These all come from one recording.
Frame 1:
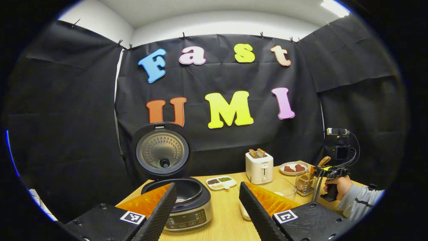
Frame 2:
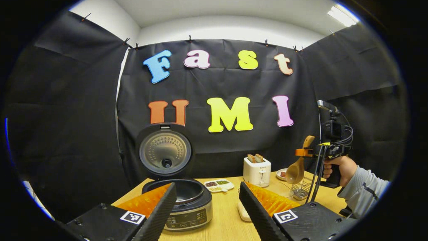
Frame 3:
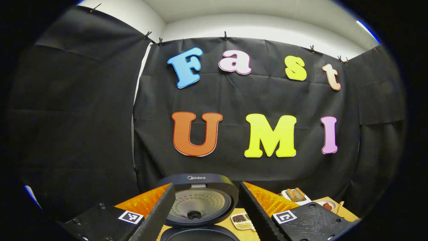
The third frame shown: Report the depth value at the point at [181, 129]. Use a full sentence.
The distance from the camera to the point at [181, 129] is 75.4 centimeters.
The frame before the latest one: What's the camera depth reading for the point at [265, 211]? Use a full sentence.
Relative to the camera, the point at [265, 211] sits at a depth of 7.4 centimeters.
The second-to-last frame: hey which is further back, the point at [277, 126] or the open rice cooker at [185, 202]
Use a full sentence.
Seen from the camera, of the point at [277, 126] and the open rice cooker at [185, 202] the further one is the point at [277, 126].
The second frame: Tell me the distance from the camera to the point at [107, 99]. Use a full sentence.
From the lens, the point at [107, 99] is about 75.9 centimeters away.
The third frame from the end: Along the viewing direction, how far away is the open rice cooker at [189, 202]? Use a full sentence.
The distance from the camera to the open rice cooker at [189, 202] comes out to 27.5 centimeters.
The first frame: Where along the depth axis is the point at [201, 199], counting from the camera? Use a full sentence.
The distance from the camera to the point at [201, 199] is 29.2 centimeters.
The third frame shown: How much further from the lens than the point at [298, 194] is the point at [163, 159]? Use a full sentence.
The range offset of the point at [163, 159] beyond the point at [298, 194] is 28.8 centimeters.
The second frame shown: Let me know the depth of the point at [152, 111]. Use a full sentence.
The distance from the camera to the point at [152, 111] is 90.9 centimeters.
